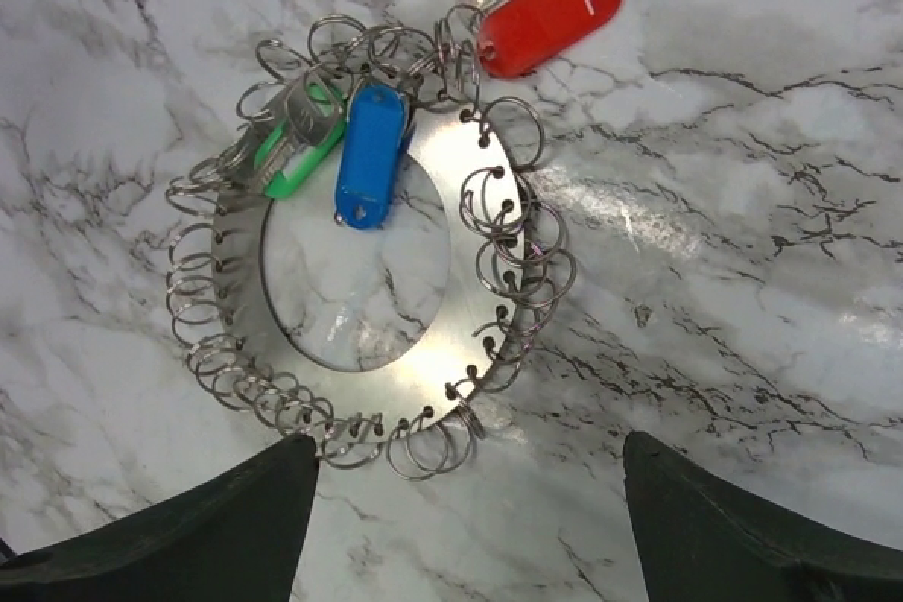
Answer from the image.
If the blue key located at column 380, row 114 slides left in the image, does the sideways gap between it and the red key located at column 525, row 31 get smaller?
no
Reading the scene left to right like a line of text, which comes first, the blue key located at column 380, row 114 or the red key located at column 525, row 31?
the blue key
